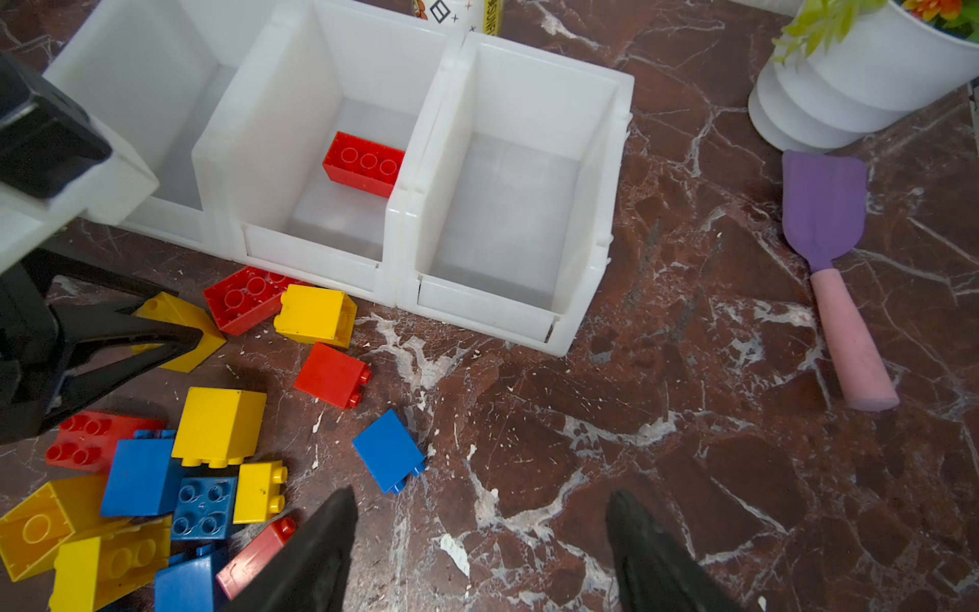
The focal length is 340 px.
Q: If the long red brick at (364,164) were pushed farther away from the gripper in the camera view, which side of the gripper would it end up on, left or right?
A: left
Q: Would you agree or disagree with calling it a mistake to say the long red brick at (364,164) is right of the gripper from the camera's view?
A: agree
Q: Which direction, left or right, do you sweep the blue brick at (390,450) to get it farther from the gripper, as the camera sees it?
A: left
